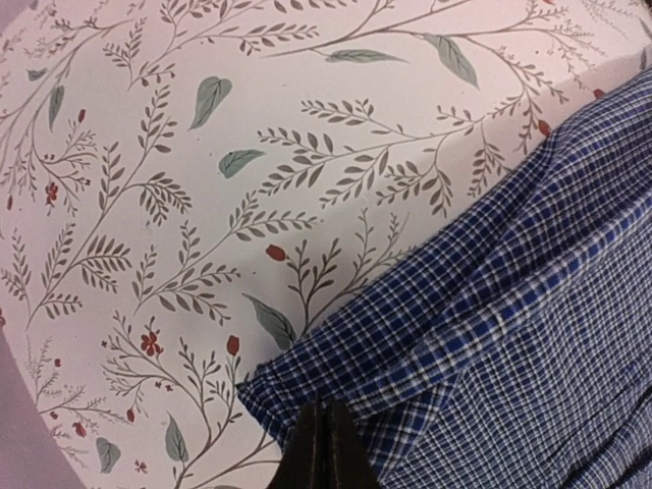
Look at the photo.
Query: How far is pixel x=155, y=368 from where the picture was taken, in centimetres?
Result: 16.3 cm
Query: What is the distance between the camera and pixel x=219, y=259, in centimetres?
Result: 16.2 cm
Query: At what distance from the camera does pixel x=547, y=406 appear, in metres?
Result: 0.146 m
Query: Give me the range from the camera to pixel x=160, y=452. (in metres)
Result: 0.162 m
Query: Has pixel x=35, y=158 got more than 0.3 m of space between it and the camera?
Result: No
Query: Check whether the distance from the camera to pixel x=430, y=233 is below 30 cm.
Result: Yes
